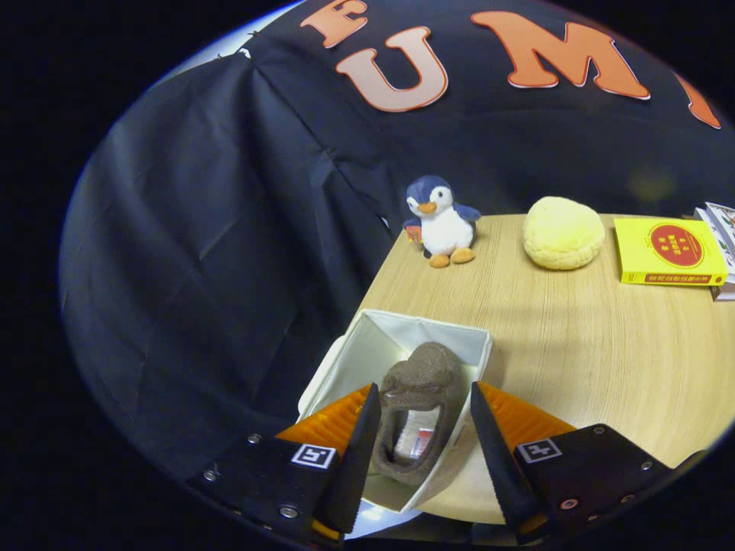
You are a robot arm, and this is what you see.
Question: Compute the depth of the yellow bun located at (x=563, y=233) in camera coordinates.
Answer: Approximately 333 mm

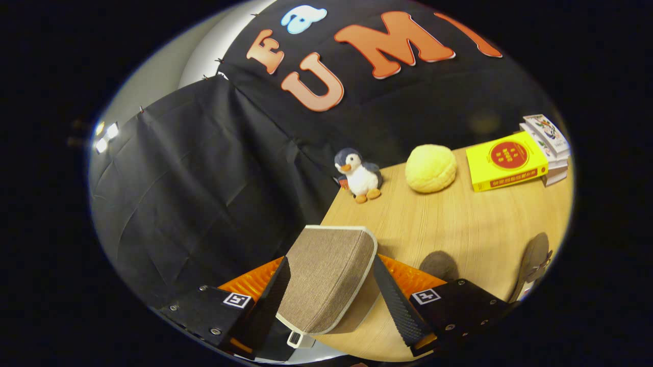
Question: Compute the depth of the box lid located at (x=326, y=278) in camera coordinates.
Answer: Approximately 252 mm

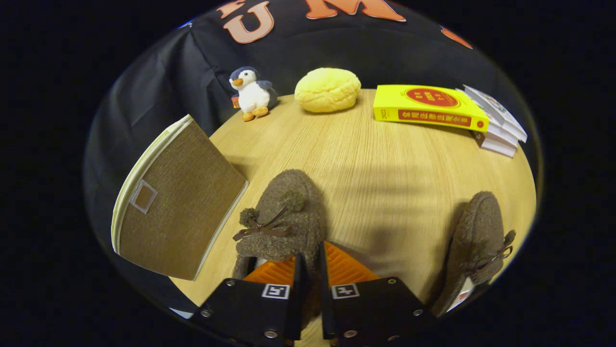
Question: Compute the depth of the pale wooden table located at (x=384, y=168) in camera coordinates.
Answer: Approximately 227 mm

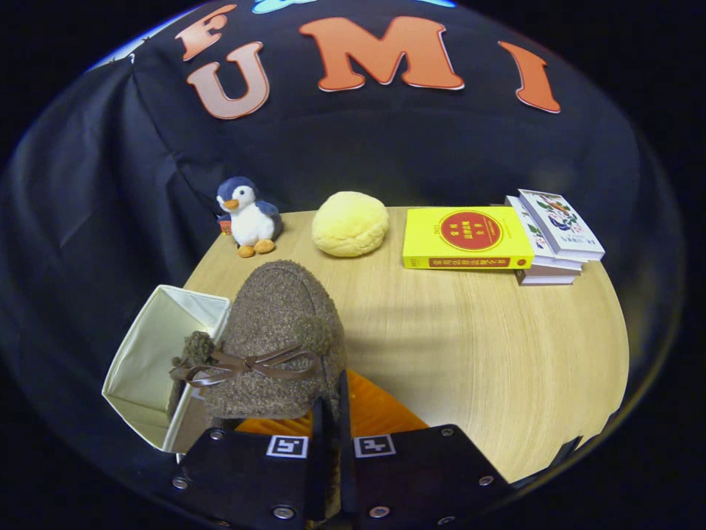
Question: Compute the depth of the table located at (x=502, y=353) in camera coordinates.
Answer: Approximately 328 mm

